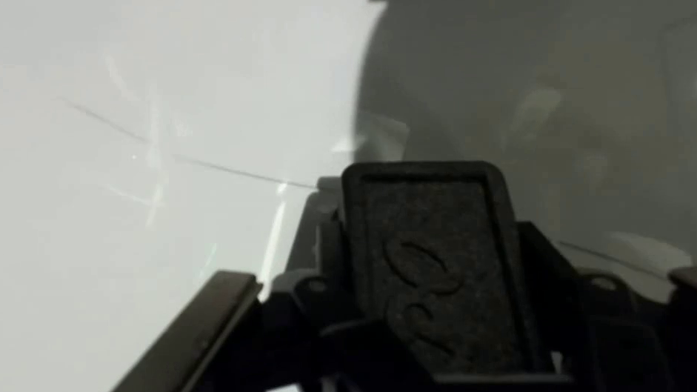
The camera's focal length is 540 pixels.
Q: For this image, determine the depth of the spot at pixel (205,347). Answer in metres.
A: 0.10
Q: Pick the farther one: the spot at pixel (227,163) or the spot at pixel (344,175).
A: spot at pixel (227,163)
Q: how far is it the spot at pixel (114,58) to the spot at pixel (598,217)
Answer in metres.
A: 0.20
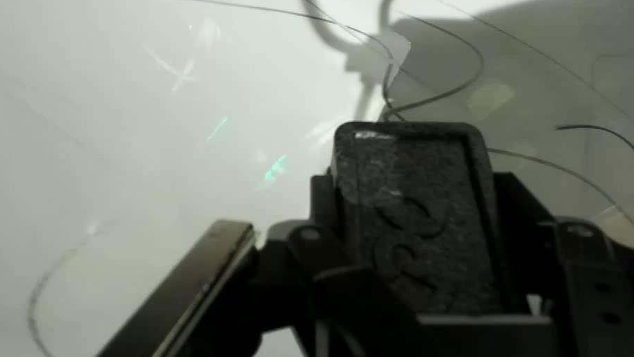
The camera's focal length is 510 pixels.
Q: For this image, determine the depth of the spot at pixel (429,173). Answer in metres.
A: 0.16
Q: Pick the farther one: the spot at pixel (401,160) or the spot at pixel (297,55).
A: spot at pixel (297,55)
Q: how far is it the spot at pixel (74,263) to the spot at pixel (406,297)
Answer in metres.
A: 0.14
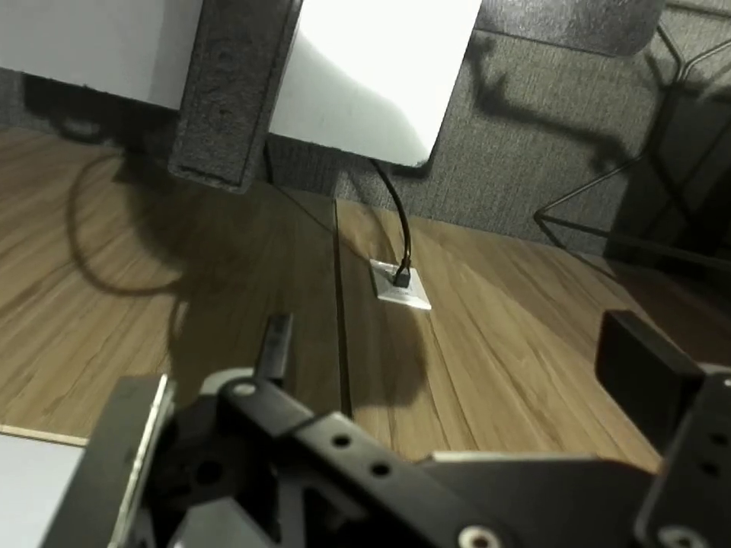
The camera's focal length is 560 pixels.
Q: For this image, determine the depth of the spot at pixel (563,27). Answer in metres.
A: 0.38
Q: Pick the farther one: the spot at pixel (30,351) or the spot at pixel (716,159).
A: spot at pixel (716,159)
Q: how far is it the spot at pixel (563,27) to the spot at pixel (681,187)
Answer in metres.
A: 1.10
